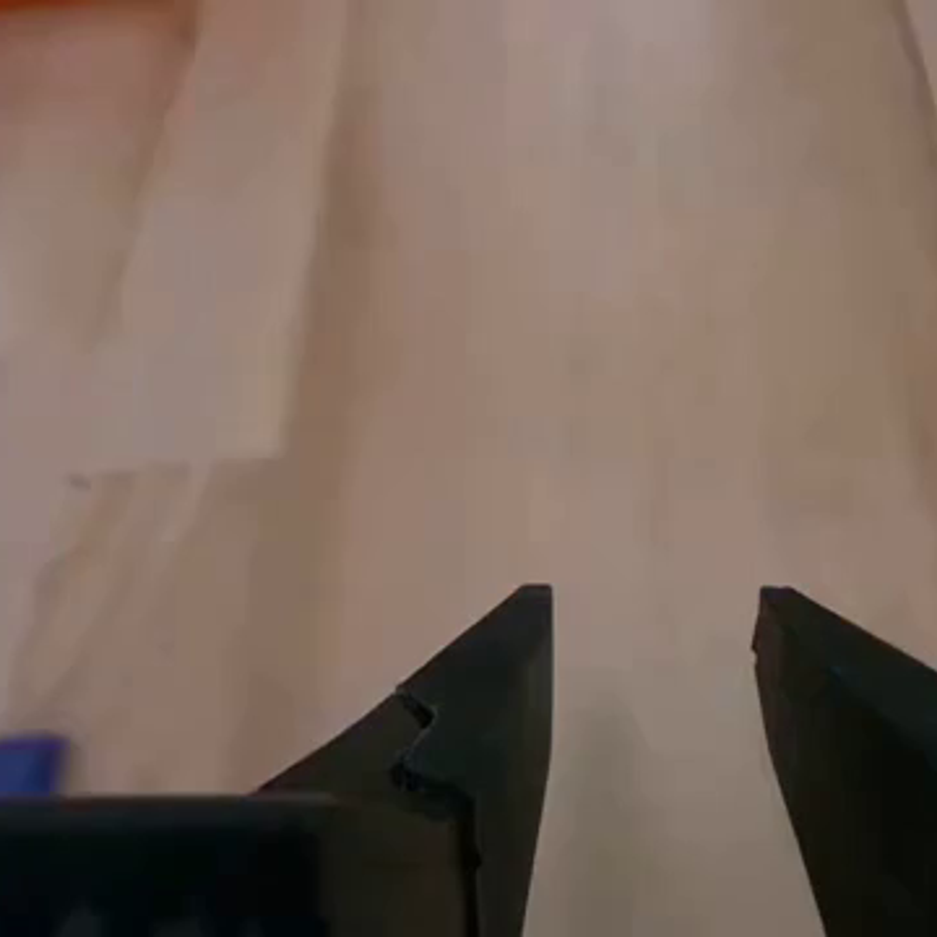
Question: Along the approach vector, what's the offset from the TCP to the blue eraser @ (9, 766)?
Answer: 1.9 cm

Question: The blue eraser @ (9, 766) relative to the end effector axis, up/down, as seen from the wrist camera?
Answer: 4.0 cm down

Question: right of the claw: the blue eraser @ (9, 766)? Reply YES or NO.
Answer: NO

